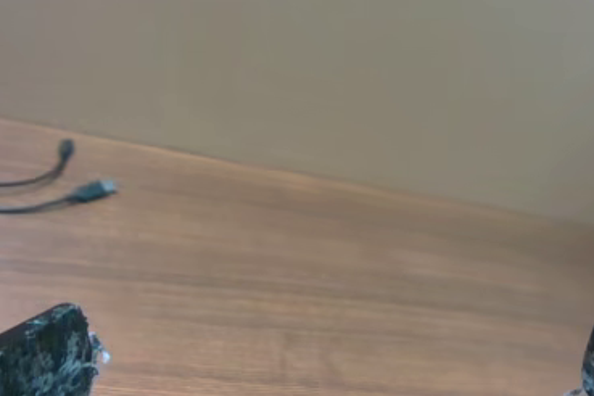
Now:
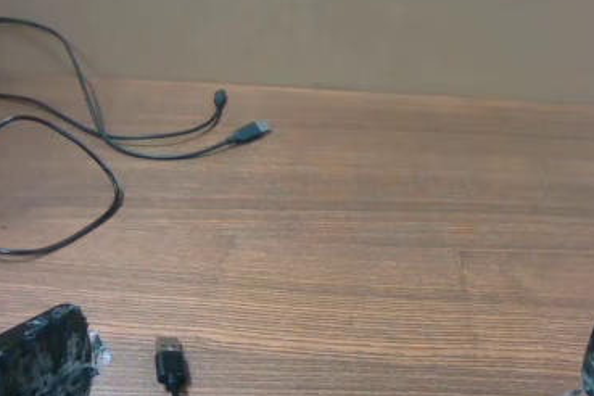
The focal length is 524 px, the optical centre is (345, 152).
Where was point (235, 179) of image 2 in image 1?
[69, 242]
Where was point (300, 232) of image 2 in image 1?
[130, 305]
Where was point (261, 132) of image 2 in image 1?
[105, 192]
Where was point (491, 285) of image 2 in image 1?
[308, 369]
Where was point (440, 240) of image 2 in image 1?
[268, 321]
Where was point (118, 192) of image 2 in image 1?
out of view
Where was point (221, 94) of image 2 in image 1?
[67, 143]
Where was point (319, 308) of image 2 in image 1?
[138, 388]
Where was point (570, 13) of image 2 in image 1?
[411, 116]
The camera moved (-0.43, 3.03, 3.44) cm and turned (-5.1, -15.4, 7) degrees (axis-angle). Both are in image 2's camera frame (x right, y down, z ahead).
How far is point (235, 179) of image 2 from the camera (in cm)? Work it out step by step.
In image 1: (69, 242)
Lens distortion: small
Corrected for the turn = (69, 242) rotated by (5.1, 15.4, -7) degrees = (241, 210)
Shift in y = 210 - 179 = 31 px
Pixels from centre = 210 - 152 = 58 px
Depth = (focal length · move down - pixels from centre · move ahead) / shift = (524 · 3.03 - 58 · 3.44) / 31 = (1587.72 - 199.52) / 31 = 1388.2 / 31 = 44.8 cm
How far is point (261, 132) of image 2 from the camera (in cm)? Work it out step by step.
In image 1: (105, 192)
Lens distortion: small
Corrected for the turn = (105, 192) rotated by (5.1, 15.4, -7) degrees = (264, 162)
Shift in y = 162 - 132 = 30 px
Pixels from centre = 162 - 152 = 10 px
Depth = (focal length · move down - pixels from centre · move ahead) / shift = (524 · 3.03 - 10 · 3.44) / 30 = (1587.72 - 34.4) / 30 = 1553.32 / 30 = 51.8 cm
